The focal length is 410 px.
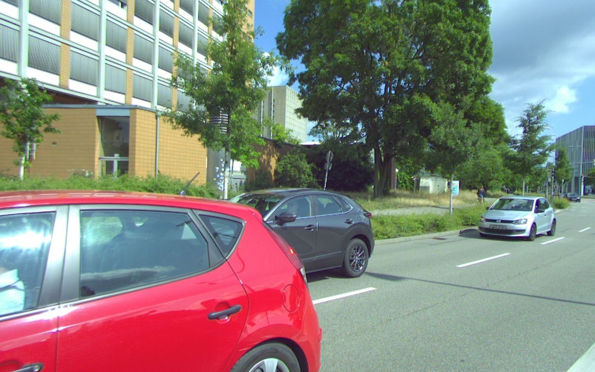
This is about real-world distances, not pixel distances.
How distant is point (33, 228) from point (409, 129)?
2488cm

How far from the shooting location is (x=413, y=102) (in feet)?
80.8

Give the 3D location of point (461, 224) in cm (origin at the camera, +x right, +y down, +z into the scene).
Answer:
(637, 146, 1615)

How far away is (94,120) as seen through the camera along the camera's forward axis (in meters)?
21.4

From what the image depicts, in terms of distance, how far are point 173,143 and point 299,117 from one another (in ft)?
52.1

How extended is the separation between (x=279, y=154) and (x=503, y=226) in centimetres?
2495

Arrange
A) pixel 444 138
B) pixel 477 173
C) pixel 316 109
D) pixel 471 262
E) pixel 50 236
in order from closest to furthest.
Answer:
pixel 50 236 → pixel 471 262 → pixel 444 138 → pixel 316 109 → pixel 477 173

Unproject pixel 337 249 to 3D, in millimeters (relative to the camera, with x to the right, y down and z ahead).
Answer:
(650, 1011, 6755)

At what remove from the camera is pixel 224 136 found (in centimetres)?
905

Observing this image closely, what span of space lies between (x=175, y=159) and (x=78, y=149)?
5.13m

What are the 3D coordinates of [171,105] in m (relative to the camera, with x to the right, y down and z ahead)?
(-2.74, -1.69, 8.77)

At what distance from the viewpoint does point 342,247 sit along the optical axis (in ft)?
22.7

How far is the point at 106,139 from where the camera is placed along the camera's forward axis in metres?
22.2

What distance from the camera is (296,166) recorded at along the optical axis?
3601 cm

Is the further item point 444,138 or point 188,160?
point 188,160

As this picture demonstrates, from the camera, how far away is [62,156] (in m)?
21.8

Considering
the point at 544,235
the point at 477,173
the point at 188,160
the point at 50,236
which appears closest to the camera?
the point at 50,236

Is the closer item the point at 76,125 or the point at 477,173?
the point at 76,125

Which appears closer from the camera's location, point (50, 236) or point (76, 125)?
point (50, 236)

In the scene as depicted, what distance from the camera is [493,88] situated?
27.6 metres

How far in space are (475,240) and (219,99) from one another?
29.7ft

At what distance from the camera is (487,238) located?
538 inches

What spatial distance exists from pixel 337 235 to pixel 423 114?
20.3m
